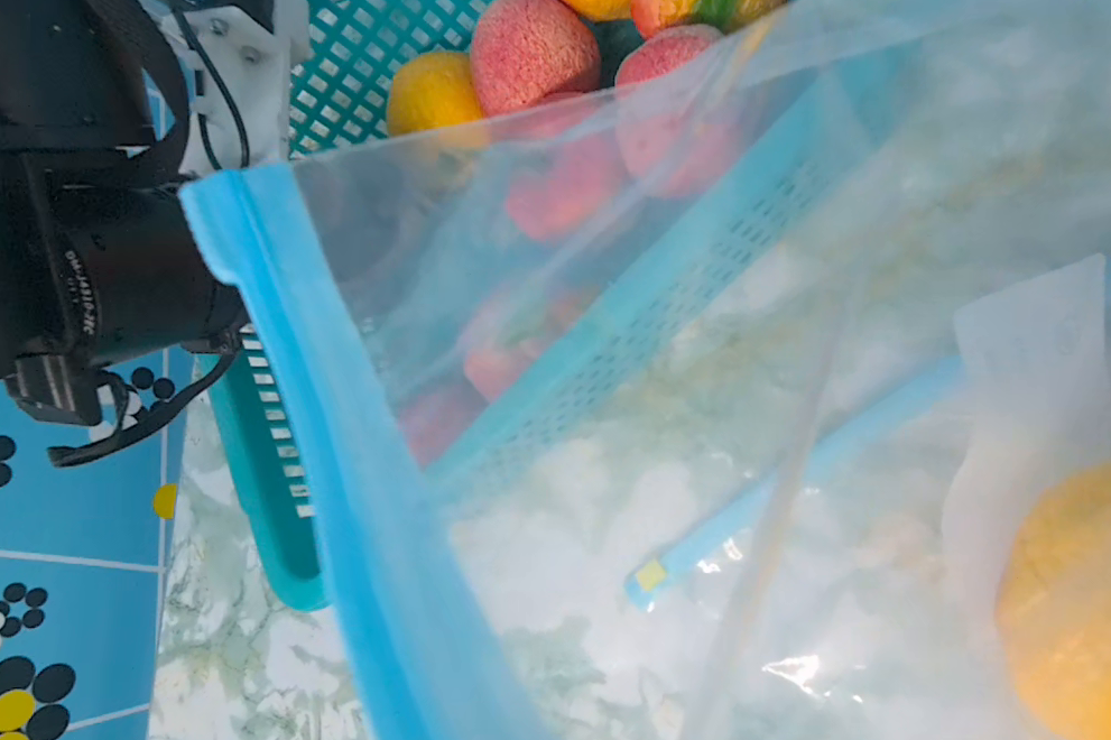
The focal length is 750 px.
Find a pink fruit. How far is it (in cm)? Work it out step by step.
Pixel: (533, 48)
Endpoints: (469, 63), (588, 28)
Span in the image = √((588 - 469)² + (63 - 28)²) = 124 px
True span ≈ 5.8 cm
Depth = focal length · true span / span in the image = 750 · 5.8 / 124 = 35.1 cm
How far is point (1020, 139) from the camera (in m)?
0.289
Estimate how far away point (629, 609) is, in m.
0.347
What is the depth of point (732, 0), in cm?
30.7
